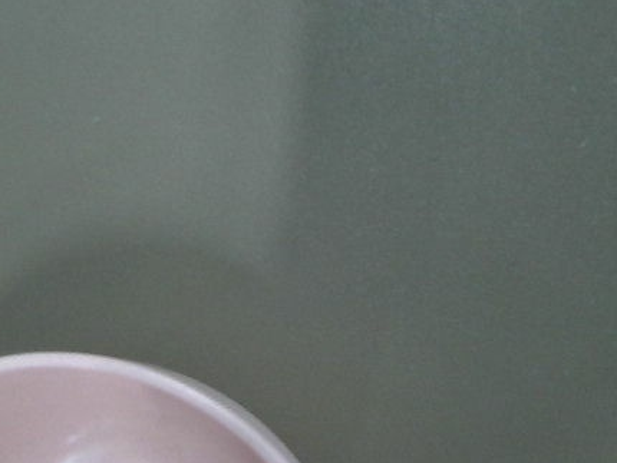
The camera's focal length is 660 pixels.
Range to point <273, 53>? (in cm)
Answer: I'd estimate 19cm.
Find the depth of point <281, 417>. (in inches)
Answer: 7in or so.
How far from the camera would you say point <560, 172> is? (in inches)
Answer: Somewhere near 7in.
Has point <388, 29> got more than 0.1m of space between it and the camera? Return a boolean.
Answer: true
